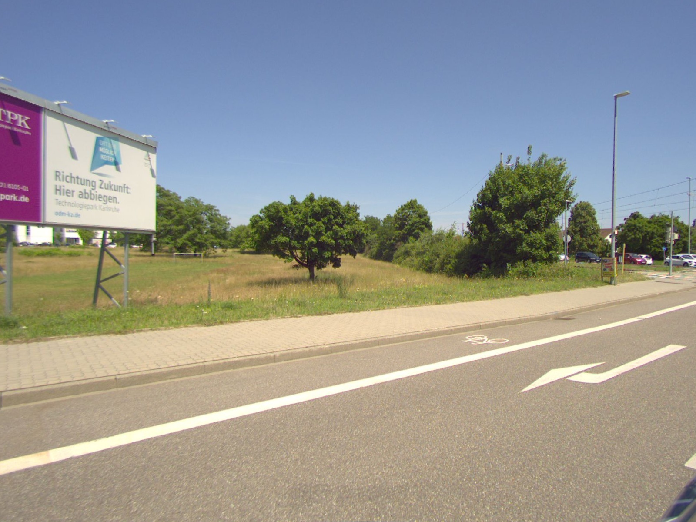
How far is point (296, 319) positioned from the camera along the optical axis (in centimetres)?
894

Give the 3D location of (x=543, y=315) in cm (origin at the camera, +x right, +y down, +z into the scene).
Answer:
(508, 136, 1099)

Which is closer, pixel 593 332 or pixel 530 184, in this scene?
pixel 593 332

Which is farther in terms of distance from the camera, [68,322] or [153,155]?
[153,155]

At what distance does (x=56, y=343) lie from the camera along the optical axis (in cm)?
648

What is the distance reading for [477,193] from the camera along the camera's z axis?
1597 inches

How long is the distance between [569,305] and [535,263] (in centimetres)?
2225

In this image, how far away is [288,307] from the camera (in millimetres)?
9645

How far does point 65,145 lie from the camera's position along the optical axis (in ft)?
51.1

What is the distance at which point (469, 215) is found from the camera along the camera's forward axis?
40.8 m

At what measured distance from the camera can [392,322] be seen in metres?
8.96

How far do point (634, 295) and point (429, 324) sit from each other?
10.8 m

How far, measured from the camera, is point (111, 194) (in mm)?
17676

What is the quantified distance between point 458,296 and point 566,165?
84.8 feet

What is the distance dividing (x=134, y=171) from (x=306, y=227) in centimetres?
1286

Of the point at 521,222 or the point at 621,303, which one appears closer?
the point at 621,303

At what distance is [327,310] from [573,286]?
1202cm

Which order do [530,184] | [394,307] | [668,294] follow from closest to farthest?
1. [394,307]
2. [668,294]
3. [530,184]

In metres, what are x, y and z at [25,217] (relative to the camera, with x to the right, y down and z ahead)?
(-10.25, -1.33, 14.22)

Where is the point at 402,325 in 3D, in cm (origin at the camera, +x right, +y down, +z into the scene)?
(109, 124, 858)

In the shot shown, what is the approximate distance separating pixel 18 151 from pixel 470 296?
14830mm

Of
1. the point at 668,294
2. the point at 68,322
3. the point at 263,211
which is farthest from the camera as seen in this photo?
the point at 263,211

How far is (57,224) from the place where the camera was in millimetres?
15373
